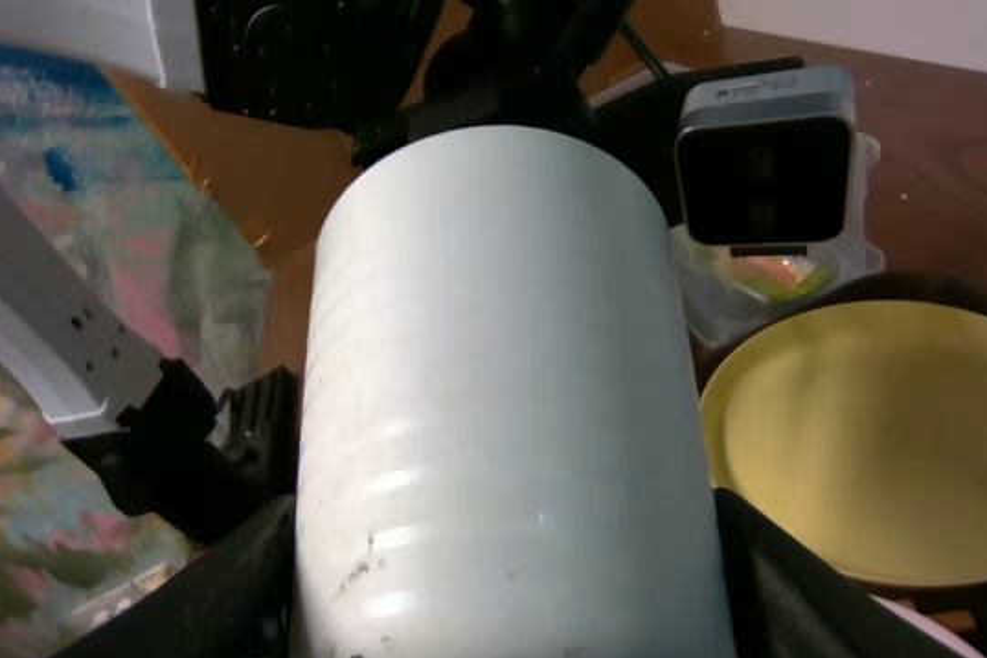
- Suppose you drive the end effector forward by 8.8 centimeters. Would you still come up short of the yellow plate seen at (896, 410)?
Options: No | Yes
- Yes
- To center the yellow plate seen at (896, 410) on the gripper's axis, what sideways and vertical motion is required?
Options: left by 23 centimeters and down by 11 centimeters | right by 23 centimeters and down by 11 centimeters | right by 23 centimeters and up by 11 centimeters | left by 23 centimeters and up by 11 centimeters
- right by 23 centimeters and down by 11 centimeters
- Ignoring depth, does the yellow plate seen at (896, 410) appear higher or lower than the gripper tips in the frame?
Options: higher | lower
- higher
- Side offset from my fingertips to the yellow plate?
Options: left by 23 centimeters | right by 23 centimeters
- right by 23 centimeters
